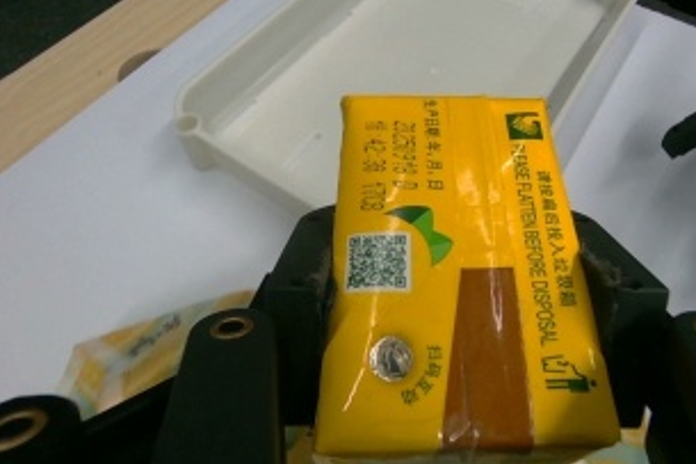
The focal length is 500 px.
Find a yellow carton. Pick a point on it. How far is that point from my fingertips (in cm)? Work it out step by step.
Where the fingertips would meet: at (441, 245), depth ≈ 11.4 cm
Yellow carton: at (464, 392), depth ≈ 7.0 cm
Ahead = object depth - fingertip depth = 7.0 - 11.4 = -4.4 cm
Right of the fingertips ≈ 0.0 cm
Down from the fingertips ≈ 1.8 cm
Distance = √(ahead² + right² + down²) = √((-4.4)² + 0.0² + 1.8²) = 4.8 cm
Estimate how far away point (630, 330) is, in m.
0.073
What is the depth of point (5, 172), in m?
0.309
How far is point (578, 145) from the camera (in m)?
0.340
